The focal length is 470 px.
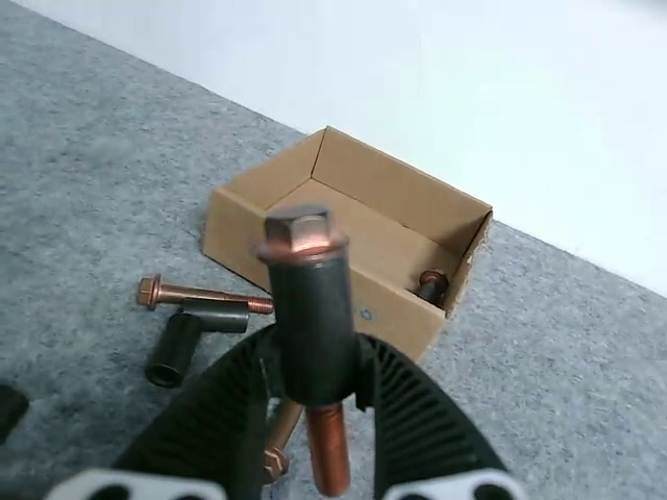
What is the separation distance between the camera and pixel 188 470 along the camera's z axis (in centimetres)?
7.6

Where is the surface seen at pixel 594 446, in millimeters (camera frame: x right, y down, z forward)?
(143, 113, 271)

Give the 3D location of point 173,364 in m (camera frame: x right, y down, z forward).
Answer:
(-0.081, 0.053, 0.220)

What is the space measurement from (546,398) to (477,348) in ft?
0.161

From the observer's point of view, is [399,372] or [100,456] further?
[100,456]

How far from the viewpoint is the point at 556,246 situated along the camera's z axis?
45.3 centimetres

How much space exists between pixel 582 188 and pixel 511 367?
0.204m

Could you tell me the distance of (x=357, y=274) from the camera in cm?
25.4

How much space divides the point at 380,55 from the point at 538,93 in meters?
0.141

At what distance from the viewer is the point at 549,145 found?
413mm

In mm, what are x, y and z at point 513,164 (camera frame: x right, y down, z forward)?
(153, -79, 431)

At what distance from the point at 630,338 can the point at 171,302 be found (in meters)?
0.336

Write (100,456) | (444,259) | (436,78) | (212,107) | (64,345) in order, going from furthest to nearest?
(212,107) > (436,78) > (444,259) > (64,345) > (100,456)

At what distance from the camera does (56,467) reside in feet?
0.609

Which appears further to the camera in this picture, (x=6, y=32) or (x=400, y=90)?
(x=6, y=32)

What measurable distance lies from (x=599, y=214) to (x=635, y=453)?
22.2cm

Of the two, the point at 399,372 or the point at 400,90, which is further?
the point at 400,90

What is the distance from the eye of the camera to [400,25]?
16.14 inches

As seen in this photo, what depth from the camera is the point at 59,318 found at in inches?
9.36

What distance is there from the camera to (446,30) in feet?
1.308

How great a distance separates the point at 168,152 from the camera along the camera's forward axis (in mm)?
386

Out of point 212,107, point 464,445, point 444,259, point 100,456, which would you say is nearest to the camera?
point 464,445

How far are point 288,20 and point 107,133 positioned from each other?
0.194 metres
